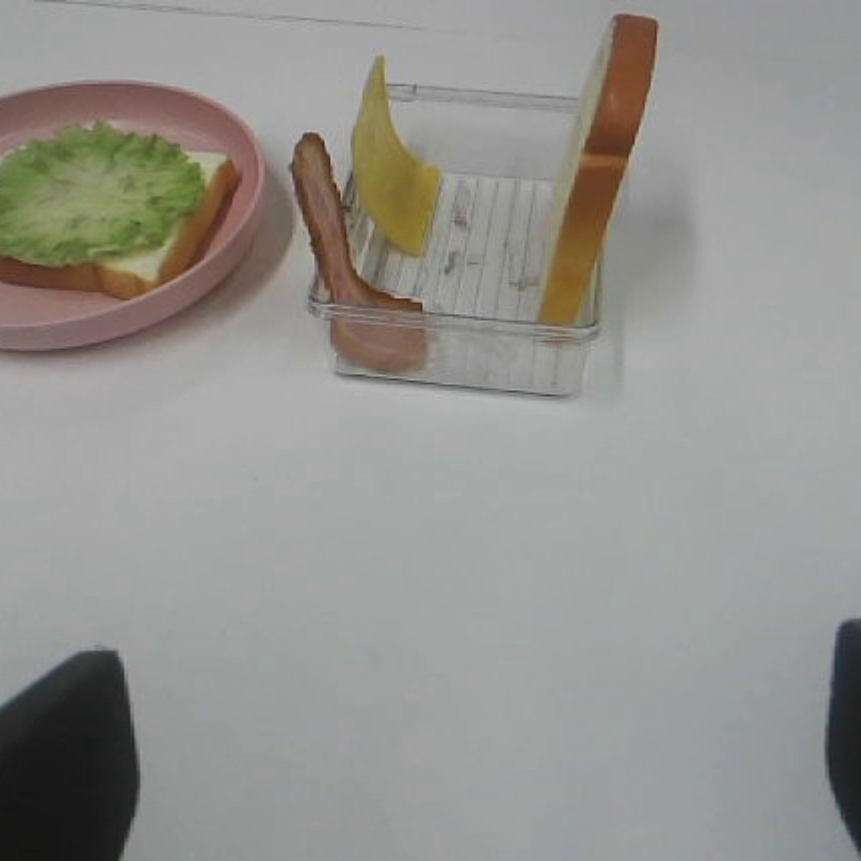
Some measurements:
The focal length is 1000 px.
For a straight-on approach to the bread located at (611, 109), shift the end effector 6.6 centimetres to the right and 5.4 centimetres up.
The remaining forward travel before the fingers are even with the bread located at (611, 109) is 33.4 centimetres.
